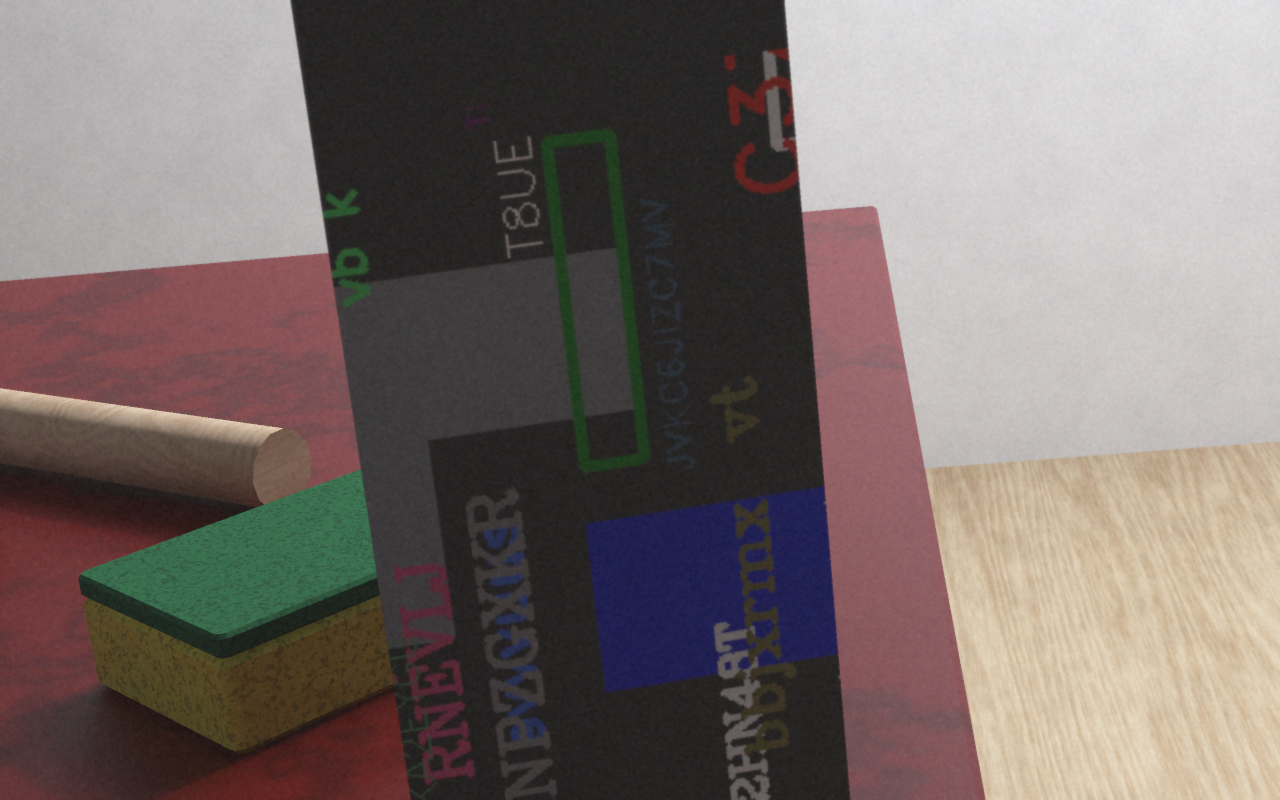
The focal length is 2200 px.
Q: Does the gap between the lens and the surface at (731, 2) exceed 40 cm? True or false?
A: False
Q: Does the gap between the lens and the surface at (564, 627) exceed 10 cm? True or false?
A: True
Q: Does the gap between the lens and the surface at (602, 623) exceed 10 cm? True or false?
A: True
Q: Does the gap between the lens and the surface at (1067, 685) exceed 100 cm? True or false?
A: True
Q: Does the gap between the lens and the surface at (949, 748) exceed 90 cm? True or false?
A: False
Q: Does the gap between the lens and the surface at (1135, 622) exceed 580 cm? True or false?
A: False
